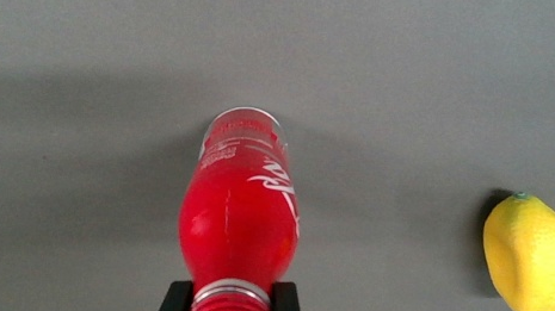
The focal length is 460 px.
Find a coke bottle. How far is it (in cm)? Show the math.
Pixel: (238, 217)
Edge pixels: (183, 257), (293, 253)
Size in the image = √((293 - 183)² + (257 - 253)²) = 110 px
Actual size ≈ 4.0 cm
Depth = focal length · actual size / size in the image = 460 · 4.0 / 110 = 16.7 cm
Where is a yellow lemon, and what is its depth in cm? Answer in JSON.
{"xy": [529, 256], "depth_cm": 27.5}
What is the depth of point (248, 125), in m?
0.242
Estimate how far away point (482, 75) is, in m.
0.280
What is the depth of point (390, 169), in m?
0.299
